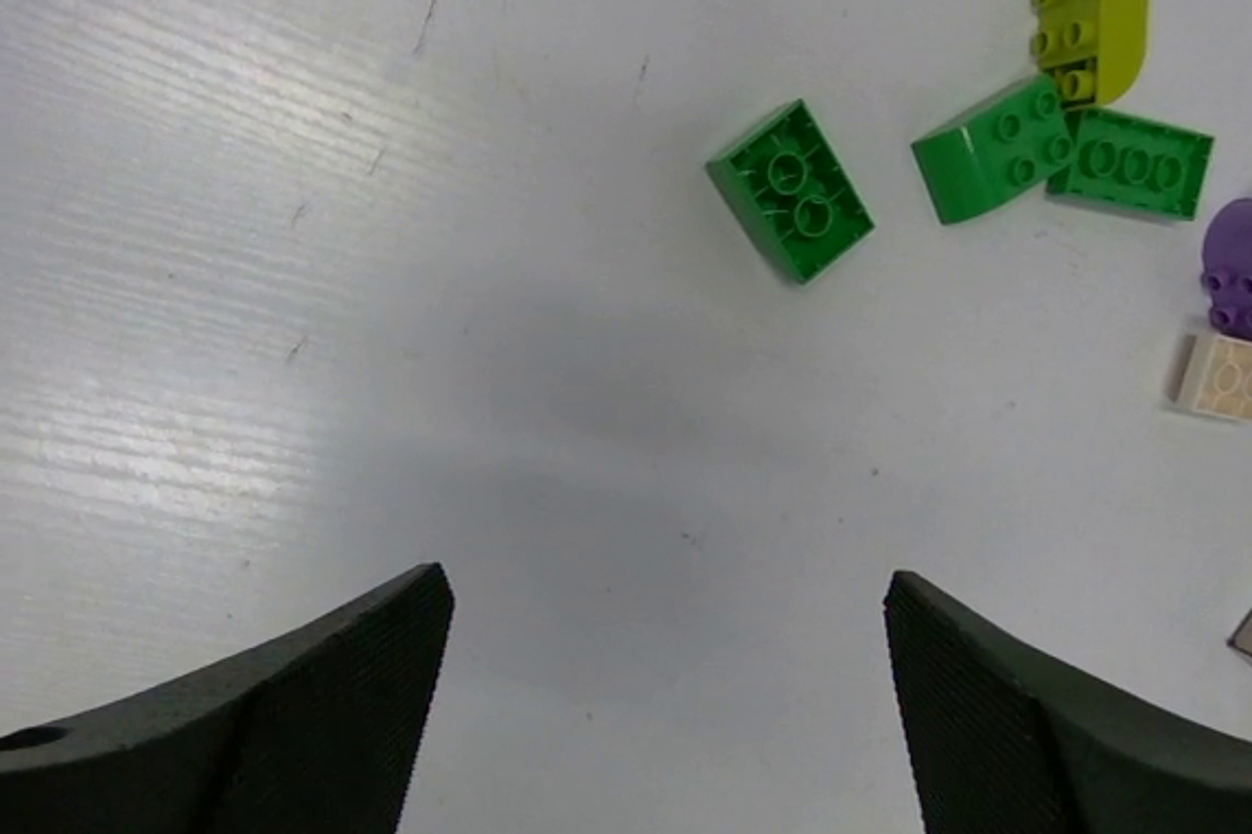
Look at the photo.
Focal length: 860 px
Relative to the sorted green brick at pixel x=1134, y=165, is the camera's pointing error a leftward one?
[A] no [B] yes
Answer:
[B] yes
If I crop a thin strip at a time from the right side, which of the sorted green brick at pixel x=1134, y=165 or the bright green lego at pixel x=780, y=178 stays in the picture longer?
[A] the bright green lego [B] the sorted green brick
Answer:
[A] the bright green lego
